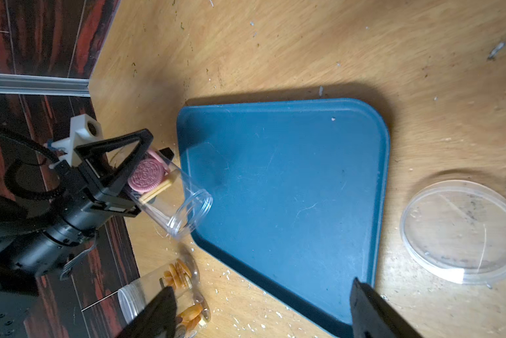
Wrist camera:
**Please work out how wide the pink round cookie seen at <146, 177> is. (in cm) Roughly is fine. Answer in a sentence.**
I'd put it at 3 centimeters.

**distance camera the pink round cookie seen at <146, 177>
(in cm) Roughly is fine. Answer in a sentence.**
Its depth is about 26 centimeters.

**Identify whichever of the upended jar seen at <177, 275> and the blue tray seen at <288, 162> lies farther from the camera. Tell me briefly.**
The upended jar, by depth.

